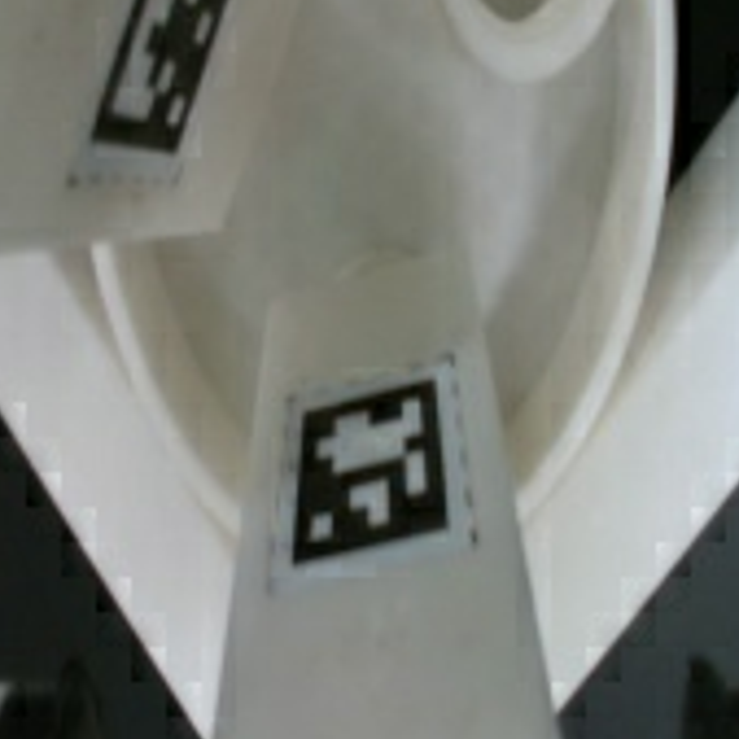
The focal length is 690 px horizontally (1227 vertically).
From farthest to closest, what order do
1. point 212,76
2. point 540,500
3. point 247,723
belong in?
point 540,500
point 212,76
point 247,723

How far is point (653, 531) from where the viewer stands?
129 mm

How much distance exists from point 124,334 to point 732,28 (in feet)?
0.41

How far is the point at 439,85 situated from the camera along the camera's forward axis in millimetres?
140

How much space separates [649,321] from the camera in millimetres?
131

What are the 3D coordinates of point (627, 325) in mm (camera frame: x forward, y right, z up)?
(126, 46, 4)

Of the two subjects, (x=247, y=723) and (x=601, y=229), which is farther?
(x=601, y=229)

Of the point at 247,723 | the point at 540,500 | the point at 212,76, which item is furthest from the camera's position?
the point at 540,500

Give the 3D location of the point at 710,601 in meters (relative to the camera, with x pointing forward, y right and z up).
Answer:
(0.163, 0.079, -0.030)

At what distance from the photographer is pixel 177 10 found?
87 millimetres

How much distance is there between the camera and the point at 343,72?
0.14 m

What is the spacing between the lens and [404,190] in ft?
0.47

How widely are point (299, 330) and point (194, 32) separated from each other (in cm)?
3.8

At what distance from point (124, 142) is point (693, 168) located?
0.371 feet

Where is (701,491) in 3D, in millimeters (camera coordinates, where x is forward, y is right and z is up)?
(127, 60, -12)

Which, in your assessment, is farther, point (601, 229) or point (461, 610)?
point (601, 229)

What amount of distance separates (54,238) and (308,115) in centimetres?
6.8

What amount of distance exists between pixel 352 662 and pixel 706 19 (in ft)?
0.36

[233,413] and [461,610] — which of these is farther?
[233,413]

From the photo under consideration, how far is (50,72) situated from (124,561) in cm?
7.7

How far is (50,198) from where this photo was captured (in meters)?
0.08

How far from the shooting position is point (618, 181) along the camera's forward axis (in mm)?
130

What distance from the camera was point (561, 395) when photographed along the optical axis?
0.436 ft
